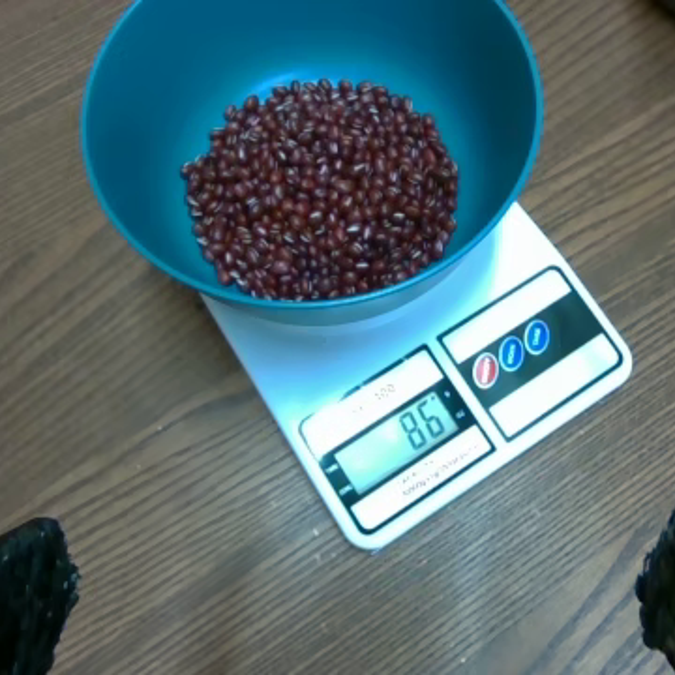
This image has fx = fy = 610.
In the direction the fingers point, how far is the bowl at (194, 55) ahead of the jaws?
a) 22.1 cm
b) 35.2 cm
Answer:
a
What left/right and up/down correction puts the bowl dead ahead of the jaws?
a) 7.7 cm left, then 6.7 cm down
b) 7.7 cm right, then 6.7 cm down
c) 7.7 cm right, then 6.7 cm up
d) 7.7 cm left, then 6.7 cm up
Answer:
d
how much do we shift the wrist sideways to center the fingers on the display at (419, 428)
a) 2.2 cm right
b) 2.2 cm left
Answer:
a
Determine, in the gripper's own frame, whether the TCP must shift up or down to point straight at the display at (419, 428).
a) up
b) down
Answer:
b
